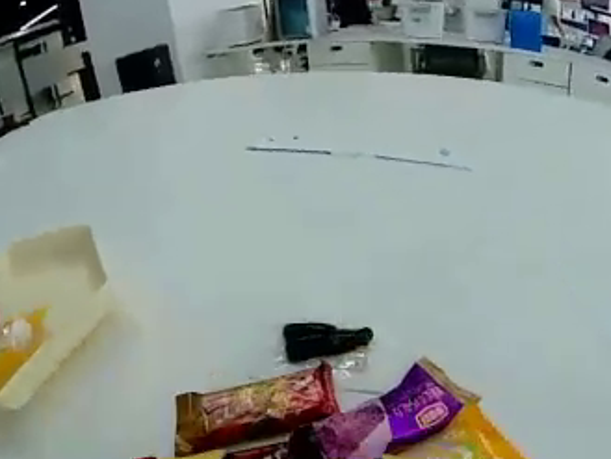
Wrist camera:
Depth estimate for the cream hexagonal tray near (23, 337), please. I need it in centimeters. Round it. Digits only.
21
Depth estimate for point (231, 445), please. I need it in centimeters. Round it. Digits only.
16
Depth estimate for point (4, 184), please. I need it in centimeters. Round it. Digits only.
66
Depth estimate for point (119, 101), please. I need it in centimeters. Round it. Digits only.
124
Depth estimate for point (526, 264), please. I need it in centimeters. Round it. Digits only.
26
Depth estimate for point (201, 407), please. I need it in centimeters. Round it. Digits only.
18
